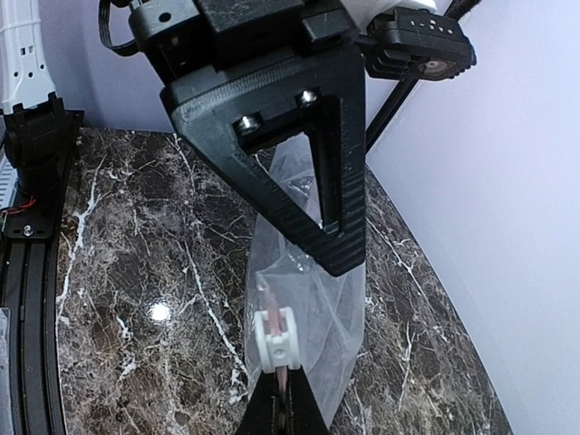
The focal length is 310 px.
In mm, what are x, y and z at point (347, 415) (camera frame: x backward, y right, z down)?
(-347, 87, 260)

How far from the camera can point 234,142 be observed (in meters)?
0.09

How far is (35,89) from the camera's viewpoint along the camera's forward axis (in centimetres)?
25.4

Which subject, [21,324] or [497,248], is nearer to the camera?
[21,324]

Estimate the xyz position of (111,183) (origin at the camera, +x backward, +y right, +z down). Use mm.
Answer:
(-433, -266, -54)

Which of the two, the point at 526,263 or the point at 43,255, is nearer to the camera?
the point at 43,255

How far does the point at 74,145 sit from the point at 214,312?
37.2 cm

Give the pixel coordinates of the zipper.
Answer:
(270, 301)

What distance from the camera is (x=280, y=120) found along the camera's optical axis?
0.10 m

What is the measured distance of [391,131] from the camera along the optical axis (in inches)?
31.00

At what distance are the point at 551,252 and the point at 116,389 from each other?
2.364ft

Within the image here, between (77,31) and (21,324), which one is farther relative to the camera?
(77,31)

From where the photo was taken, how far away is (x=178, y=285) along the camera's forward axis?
38.0 centimetres

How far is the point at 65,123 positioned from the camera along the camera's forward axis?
0.993 feet

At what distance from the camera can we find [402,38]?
0.350 ft

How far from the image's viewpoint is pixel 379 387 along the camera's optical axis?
1.294 feet

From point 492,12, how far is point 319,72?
0.76 meters

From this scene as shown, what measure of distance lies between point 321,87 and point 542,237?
2.020 feet
